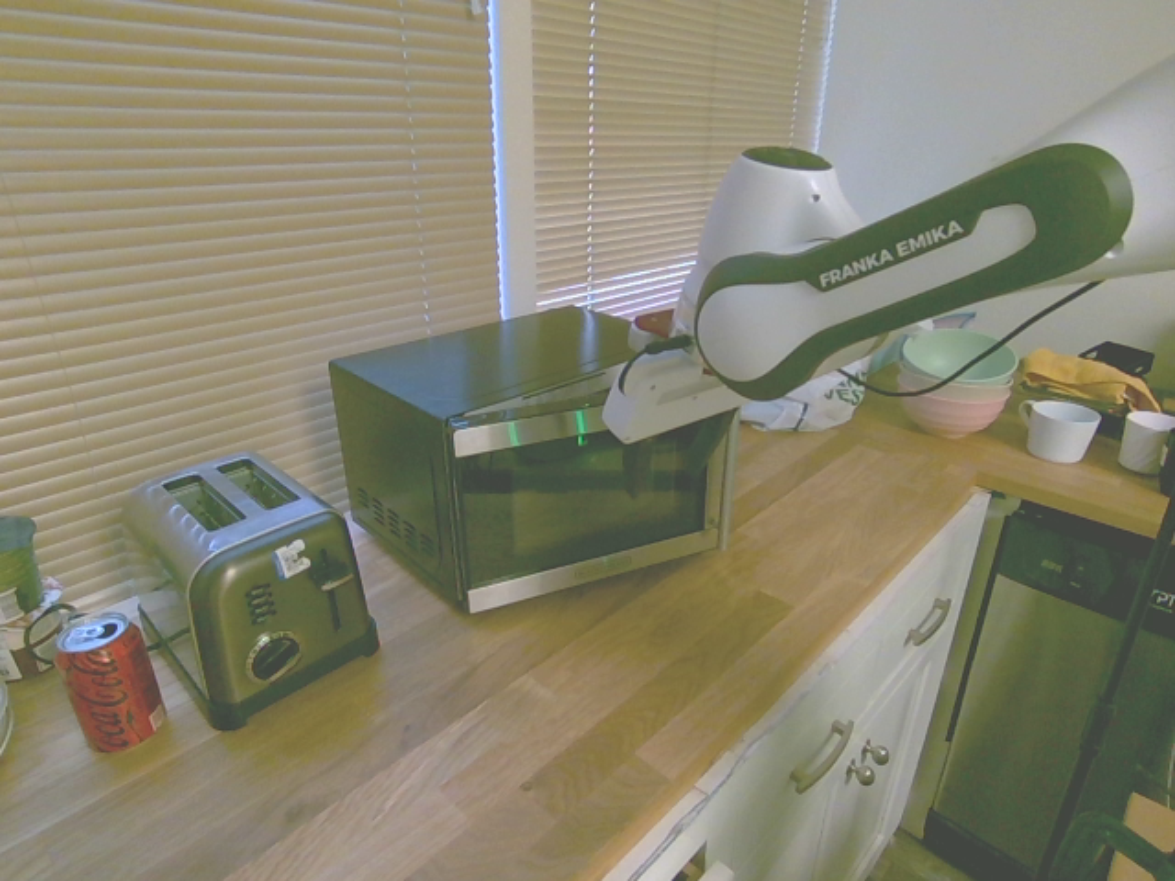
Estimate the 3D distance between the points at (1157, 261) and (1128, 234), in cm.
3.2
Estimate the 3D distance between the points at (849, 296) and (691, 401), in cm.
25.0
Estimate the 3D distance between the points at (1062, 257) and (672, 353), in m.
0.312
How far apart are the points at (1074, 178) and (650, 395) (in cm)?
33.8
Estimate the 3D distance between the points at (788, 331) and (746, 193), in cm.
14.3
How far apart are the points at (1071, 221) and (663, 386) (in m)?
0.326
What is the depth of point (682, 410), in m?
0.665
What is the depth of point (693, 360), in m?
0.627
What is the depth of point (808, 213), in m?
0.530
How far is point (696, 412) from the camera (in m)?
0.681
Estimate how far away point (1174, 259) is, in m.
0.363
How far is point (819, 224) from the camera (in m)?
0.529
